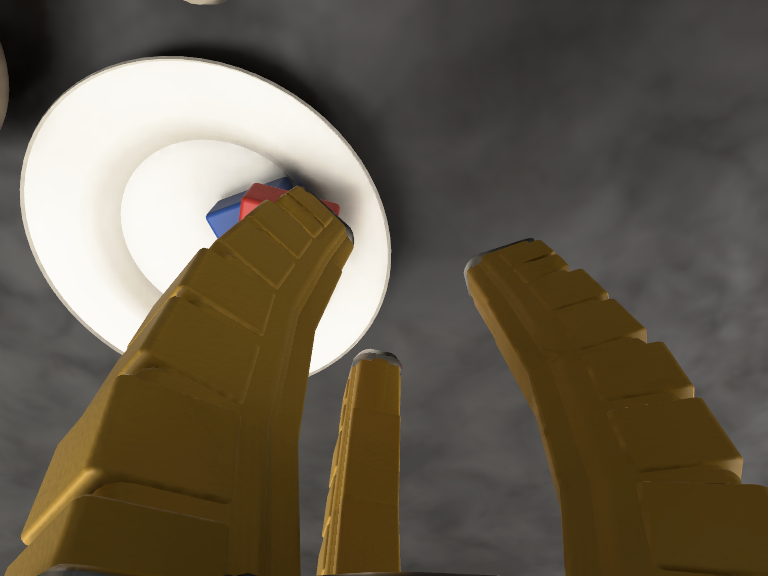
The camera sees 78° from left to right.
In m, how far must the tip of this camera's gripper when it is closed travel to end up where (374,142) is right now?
0.086

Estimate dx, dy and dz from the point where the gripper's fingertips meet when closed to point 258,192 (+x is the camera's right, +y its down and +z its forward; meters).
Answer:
(-0.049, -0.038, 0.034)

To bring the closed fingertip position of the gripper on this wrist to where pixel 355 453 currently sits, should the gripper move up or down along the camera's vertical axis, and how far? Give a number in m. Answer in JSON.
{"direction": "down", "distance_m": 0.038}

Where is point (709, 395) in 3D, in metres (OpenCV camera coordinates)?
(0.180, 0.059, 0.262)

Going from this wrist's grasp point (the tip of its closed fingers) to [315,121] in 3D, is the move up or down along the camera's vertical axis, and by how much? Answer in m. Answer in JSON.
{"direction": "up", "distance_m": 0.064}

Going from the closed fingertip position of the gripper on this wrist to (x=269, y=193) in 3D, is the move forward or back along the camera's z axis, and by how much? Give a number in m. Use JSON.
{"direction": "forward", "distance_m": 0.036}

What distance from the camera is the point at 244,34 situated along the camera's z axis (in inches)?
6.84

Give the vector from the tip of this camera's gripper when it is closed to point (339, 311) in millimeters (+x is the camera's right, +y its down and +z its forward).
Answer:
(-24, 6, 79)

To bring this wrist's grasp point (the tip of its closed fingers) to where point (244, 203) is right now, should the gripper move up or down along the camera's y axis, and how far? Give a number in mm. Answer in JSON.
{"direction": "up", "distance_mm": 33}

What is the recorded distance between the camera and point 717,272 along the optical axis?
22.2cm

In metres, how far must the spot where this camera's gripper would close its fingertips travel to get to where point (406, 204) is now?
0.082

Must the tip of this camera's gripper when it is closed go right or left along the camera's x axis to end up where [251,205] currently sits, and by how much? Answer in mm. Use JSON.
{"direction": "left", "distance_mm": 50}

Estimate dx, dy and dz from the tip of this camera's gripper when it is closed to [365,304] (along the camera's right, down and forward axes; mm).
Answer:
(-12, 3, 75)

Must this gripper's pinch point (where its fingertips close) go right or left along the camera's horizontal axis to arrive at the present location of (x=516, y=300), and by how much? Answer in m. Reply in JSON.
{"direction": "right", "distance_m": 0.026}

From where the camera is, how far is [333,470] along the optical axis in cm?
13.0

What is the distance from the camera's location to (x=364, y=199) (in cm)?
18.6

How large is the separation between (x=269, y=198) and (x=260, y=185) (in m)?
0.011

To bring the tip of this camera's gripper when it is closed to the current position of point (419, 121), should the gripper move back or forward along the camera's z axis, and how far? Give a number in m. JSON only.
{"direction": "forward", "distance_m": 0.053}

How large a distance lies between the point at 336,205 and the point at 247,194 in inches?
1.29

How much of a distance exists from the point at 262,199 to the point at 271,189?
11mm
